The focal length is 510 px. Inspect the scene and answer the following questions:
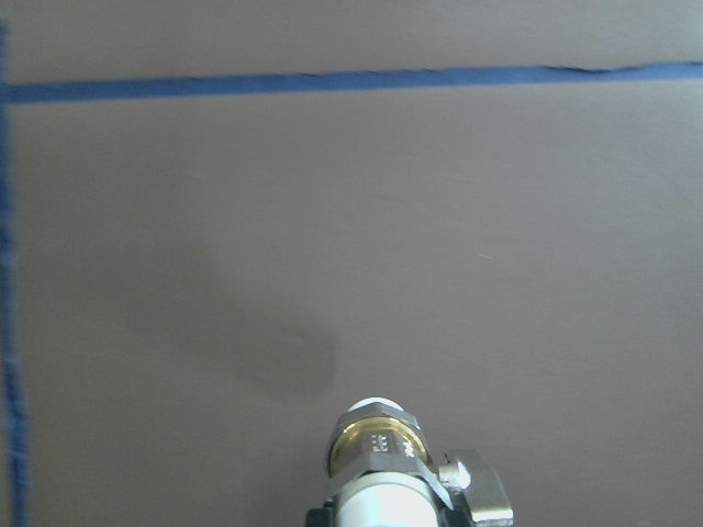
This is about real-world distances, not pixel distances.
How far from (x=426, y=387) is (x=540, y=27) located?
8.17 inches

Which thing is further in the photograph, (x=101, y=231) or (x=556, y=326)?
(x=556, y=326)

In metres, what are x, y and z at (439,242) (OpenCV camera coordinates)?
(0.048, -0.013, 0.279)

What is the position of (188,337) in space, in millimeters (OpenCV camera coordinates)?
(-85, 37, 266)

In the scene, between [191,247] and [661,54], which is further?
[661,54]

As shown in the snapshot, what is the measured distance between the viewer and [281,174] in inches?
10.52

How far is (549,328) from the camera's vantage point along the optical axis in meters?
0.290

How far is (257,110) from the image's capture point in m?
0.264

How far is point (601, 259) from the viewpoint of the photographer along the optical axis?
0.956ft

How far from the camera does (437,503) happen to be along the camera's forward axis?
0.153 m

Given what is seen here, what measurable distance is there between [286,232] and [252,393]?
0.287 ft

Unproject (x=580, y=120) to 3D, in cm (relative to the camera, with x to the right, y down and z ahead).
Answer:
(12.8, -8.2, 28.6)

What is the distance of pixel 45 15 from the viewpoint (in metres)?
0.249

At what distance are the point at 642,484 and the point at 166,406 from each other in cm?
27.7

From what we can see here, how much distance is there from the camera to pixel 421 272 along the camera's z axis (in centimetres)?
27.9

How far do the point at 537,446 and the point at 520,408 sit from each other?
0.025 metres

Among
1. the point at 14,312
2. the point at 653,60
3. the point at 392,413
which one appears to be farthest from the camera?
the point at 653,60

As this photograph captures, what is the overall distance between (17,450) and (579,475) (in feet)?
1.000

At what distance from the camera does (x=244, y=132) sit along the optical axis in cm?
26.4

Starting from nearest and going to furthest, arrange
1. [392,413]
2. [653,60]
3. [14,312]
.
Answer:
[392,413], [14,312], [653,60]

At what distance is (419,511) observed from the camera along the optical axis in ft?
0.459

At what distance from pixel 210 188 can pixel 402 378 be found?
5.67 inches
